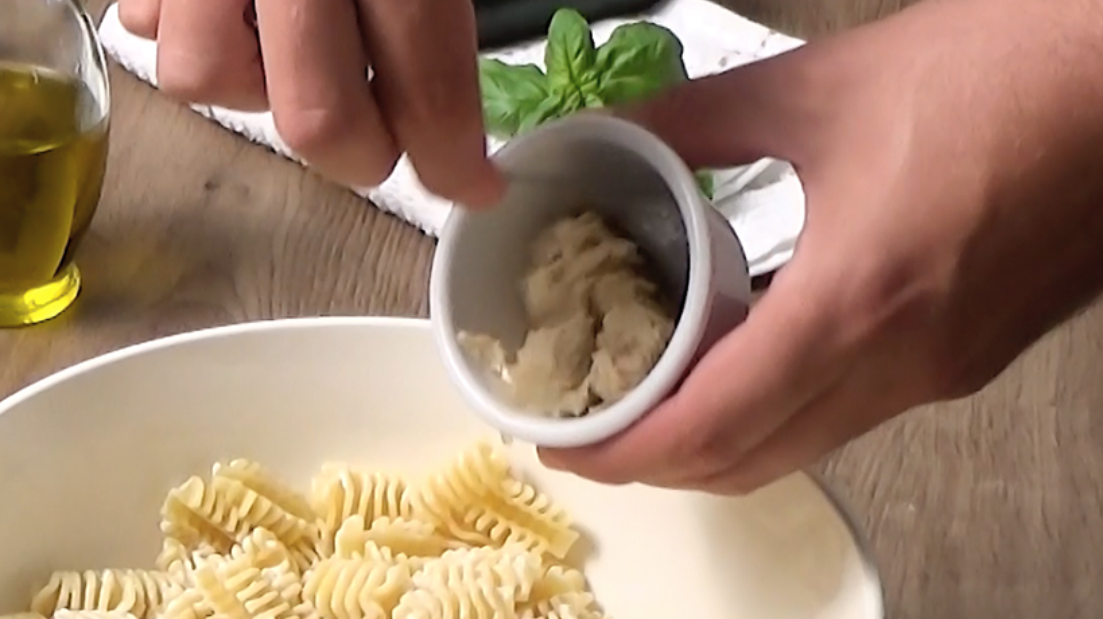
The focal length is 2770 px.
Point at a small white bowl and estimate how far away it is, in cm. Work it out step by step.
Pixel: (630, 203)
Edge pixels: (450, 374), (692, 174)
Size in pixels = √((692 − 450)² + (374 − 174)²) = 314 px
Physical size ≈ 7.9 cm
Distance from the camera = focal length × physical size ÷ size in pixels = 2770 × 7.9 ÷ 314 = 69.7 cm
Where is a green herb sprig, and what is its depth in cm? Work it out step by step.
Pixel: (582, 76)
Edge pixels: (484, 92), (684, 58)
Size in pixels = √((684 − 484)² + (92 − 58)²) = 203 px
Physical size ≈ 6.7 cm
Distance from the camera = focal length × physical size ÷ size in pixels = 2770 × 6.7 ÷ 203 = 91.4 cm
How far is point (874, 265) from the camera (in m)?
0.66
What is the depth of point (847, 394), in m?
0.68
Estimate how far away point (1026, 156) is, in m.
0.67
